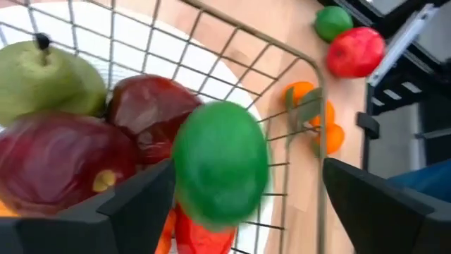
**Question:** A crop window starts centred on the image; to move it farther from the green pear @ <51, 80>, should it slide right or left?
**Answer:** right

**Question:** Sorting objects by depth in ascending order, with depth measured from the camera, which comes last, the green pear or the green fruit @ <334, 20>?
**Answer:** the green fruit

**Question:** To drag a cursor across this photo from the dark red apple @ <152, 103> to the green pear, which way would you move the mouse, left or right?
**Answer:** left

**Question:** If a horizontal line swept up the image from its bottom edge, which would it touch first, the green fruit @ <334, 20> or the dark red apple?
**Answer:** the dark red apple

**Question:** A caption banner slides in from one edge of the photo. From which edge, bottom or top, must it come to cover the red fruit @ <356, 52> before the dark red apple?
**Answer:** top

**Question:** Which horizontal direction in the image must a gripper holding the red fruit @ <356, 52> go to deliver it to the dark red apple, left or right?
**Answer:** left

